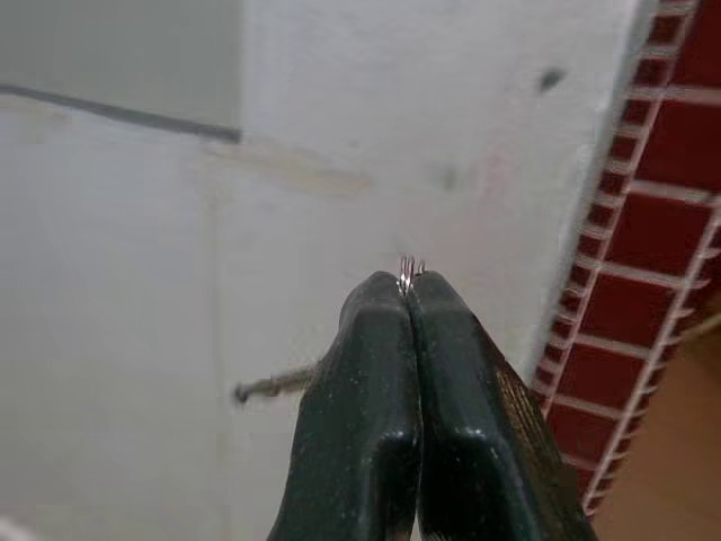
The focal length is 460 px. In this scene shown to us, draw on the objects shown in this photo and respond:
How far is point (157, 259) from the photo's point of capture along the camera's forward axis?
45.2cm

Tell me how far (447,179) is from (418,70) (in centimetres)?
7.9

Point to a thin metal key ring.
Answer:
(408, 268)

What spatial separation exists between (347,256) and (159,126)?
206mm

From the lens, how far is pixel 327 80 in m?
0.342

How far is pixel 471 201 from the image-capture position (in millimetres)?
332

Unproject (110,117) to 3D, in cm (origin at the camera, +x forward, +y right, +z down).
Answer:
(41.8, -23.1, -13.6)

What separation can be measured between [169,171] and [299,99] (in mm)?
148

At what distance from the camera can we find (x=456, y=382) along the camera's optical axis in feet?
0.207

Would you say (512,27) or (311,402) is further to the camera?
(512,27)

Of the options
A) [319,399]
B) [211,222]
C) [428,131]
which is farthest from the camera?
[211,222]

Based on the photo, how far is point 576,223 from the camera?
309mm

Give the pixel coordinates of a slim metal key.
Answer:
(272, 387)

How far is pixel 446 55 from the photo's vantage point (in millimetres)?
308

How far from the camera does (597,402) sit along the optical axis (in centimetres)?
32.7

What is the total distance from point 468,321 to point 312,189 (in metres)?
0.314

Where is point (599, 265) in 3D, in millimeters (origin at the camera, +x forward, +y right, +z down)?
(304, 159, 0)

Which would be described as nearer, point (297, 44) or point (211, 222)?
point (297, 44)

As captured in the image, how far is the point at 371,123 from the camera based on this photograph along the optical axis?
34.0cm
